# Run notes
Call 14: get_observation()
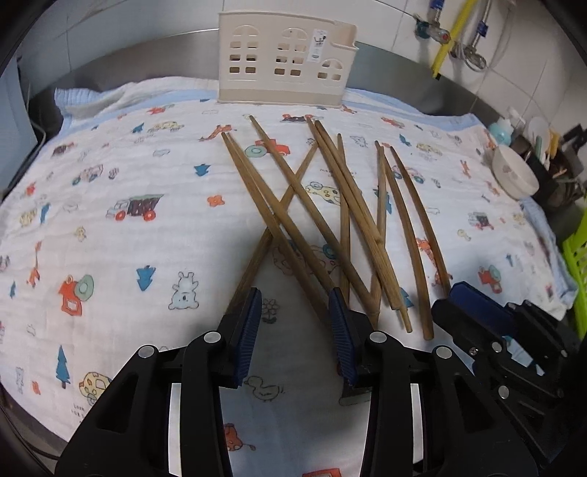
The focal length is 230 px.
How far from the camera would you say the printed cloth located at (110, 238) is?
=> 5.3 inches
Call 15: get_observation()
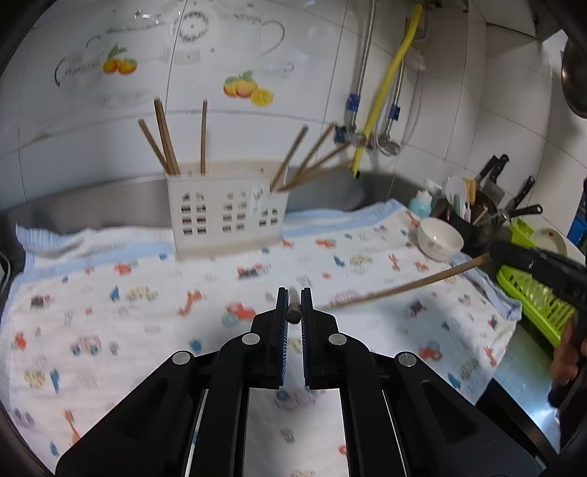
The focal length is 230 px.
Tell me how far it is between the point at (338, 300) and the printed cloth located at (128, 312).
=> 11.8 inches
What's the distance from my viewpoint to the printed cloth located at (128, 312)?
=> 8.8 inches
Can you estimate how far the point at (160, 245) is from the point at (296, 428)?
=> 13.5 inches
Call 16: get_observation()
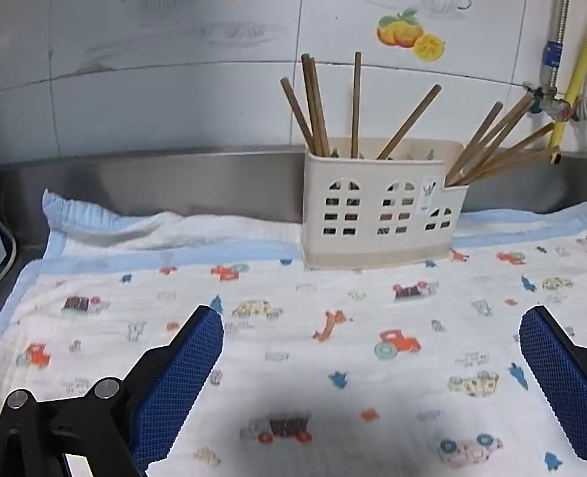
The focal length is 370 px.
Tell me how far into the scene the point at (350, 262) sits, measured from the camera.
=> 17.2 inches
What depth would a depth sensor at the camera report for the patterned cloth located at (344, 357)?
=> 12.9 inches
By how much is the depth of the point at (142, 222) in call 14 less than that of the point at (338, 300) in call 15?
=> 6.9 inches
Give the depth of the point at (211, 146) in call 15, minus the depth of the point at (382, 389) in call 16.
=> 2.9 inches
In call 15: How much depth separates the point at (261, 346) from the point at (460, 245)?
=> 14.3 inches
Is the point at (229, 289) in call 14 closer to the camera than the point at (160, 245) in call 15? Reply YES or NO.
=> YES
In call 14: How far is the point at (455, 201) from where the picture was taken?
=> 9.0 inches
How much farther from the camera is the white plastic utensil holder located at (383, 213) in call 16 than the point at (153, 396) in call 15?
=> 13.9 inches
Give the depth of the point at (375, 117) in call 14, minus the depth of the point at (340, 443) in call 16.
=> 2.6 inches
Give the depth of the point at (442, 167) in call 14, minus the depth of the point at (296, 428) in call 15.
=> 4.2 inches
